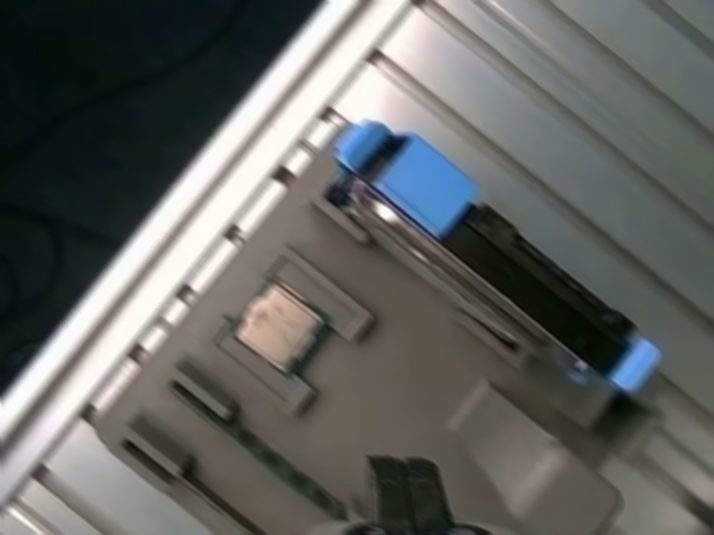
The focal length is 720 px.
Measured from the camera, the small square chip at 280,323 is 355 mm away.
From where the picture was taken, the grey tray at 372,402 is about 370 mm away.
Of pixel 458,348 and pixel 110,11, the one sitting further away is pixel 110,11.
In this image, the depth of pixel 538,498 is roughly 235 mm.
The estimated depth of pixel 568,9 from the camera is 376 mm.
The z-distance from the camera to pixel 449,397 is 371 mm.
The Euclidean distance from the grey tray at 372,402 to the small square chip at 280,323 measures 63 mm.
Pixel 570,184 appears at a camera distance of 378 mm.
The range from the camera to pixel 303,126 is 373 mm.
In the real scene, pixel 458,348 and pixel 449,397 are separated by 25 mm, point to point.
